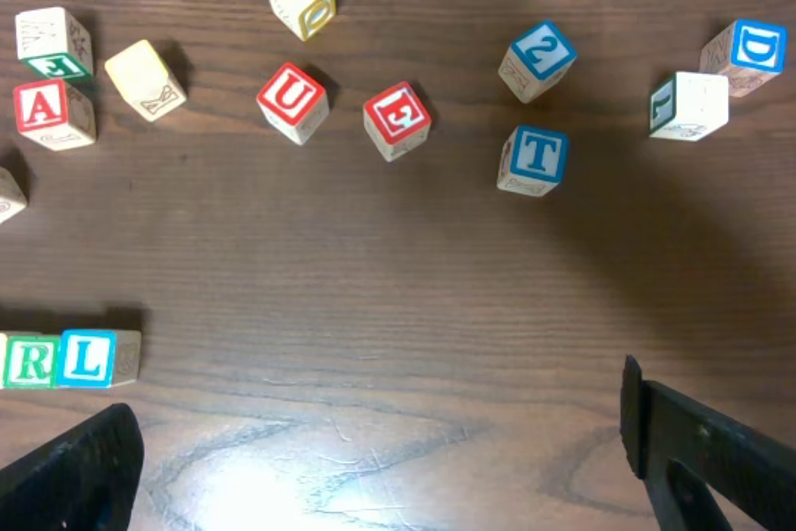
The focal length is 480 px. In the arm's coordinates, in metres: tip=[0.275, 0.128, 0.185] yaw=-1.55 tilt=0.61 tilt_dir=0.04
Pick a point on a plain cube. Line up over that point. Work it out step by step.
Plain cube: pixel (690, 98)
Where the gripper would land: (377, 381)
Offset right in the picture ≈ 0.181 m
Offset up in the picture ≈ 0.163 m
Picture right, in the arm's axes = (cos(yaw), sin(yaw)) = (cos(-1.55), sin(-1.55)) = (0.021, -1.000)
Picture up, in the arm's axes = (-sin(yaw), cos(yaw)) = (1.000, 0.021)
Move = offset right × picture right + offset up × picture up = 0.181 × (0.021, -1.000) + 0.163 × (1.000, 0.021) = (0.167, -0.178) m
Goal = tip + move = (0.275, 0.128) + (0.167, -0.178) = (0.442, -0.050) m
Length of the move = √(0.167² + (-0.178)²) = 0.244 m
Lined up already (within 0.02 m)? 0.244 ≥ 0.02, so no
